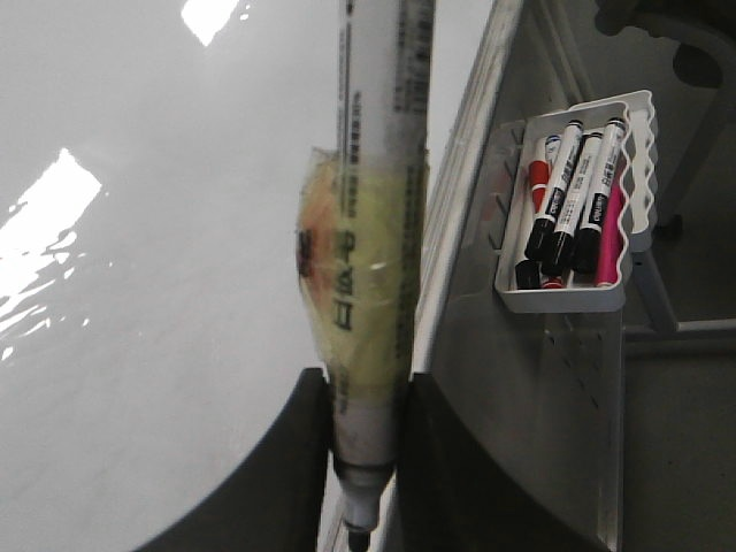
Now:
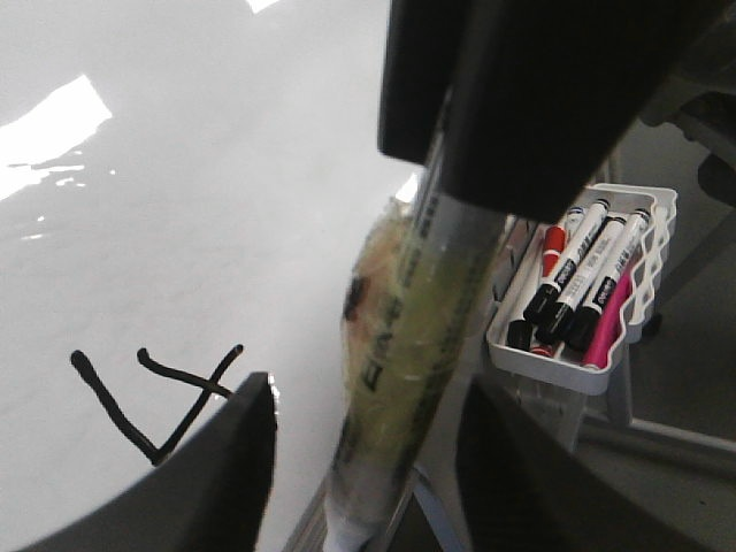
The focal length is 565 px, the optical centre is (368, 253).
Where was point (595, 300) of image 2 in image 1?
[590, 220]
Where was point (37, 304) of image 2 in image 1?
[30, 378]
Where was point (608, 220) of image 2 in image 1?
[585, 138]
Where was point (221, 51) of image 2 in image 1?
[143, 91]
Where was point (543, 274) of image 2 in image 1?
[535, 210]
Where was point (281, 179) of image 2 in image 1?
[234, 195]
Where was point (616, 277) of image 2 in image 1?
[606, 191]
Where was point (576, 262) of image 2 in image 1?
[564, 189]
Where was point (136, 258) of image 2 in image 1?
[113, 309]
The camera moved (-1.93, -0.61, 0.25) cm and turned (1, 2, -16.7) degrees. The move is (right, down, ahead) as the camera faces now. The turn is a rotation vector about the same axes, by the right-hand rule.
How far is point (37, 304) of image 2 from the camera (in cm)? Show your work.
Match in image 1: (30, 378)
Lens distortion: small
With the camera's turn undone = (30, 378) rotated by (-1, -2, 16.7) degrees = (-22, 283)
Shift in x = -22 - 37 = -59 px
Pixels from centre = -22 - 368 = -390 px
Depth = (focal length * move right - pixels from centre * move ahead) / shift = (565 * (-1.93) - (-390) * 0.25) / (-59) = (-1090.45 - (-97.5)) / (-59) = -992.95 / (-59) = 16.8 cm
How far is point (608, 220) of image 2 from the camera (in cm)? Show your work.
Match in image 1: (585, 138)
Lens distortion: small
With the camera's turn undone = (585, 138) rotated by (-1, -2, 16.7) degrees = (584, 213)
Shift in x = 584 - 608 = -24 px
Pixels from centre = 584 - 368 = 216 px
Depth = (focal length * move right - pixels from centre * move ahead) / shift = (565 * (-1.93) - 216 * 0.25) / (-24) = (-1090.45 - 54) / (-24) = -1144.45 / (-24) = 47.7 cm
